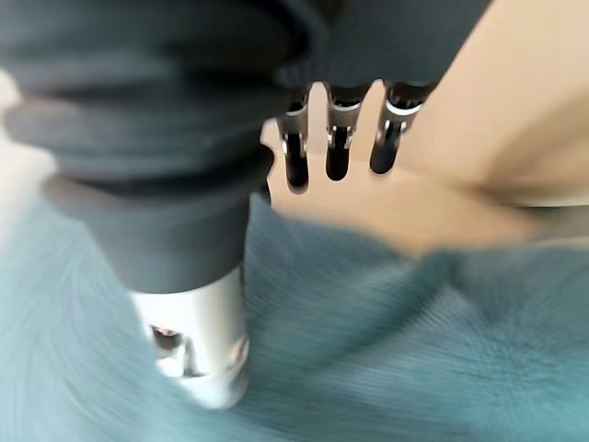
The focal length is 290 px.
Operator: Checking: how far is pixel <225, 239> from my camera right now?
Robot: 0.061 meters
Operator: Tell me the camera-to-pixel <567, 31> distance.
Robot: 0.178 meters
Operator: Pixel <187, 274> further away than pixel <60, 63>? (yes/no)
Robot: yes
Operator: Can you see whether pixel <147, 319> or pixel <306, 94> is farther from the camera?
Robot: pixel <306, 94>
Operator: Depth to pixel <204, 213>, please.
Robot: 0.052 meters
